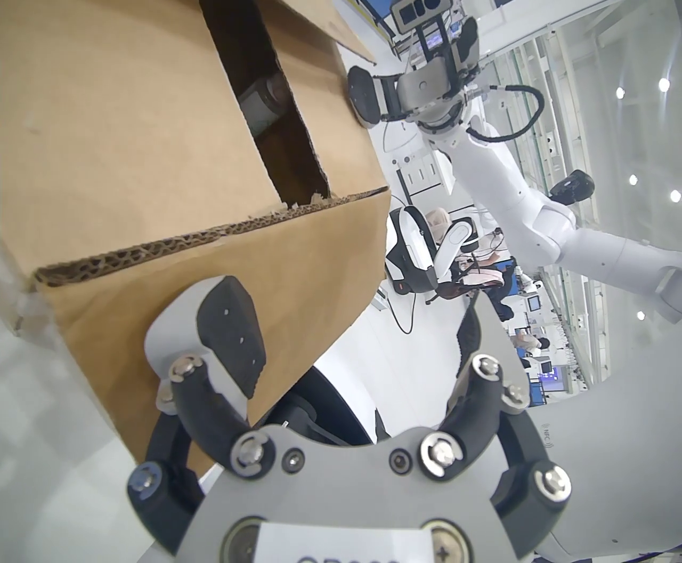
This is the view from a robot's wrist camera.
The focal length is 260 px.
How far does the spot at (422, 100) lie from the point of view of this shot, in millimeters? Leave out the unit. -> 271
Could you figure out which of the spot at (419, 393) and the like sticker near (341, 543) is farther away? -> spot at (419, 393)
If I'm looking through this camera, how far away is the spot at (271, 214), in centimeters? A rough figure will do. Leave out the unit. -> 14
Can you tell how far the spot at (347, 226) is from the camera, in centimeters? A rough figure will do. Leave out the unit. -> 21
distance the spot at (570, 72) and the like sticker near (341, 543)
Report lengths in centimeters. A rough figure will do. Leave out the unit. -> 722
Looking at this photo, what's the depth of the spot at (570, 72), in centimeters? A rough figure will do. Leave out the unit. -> 431
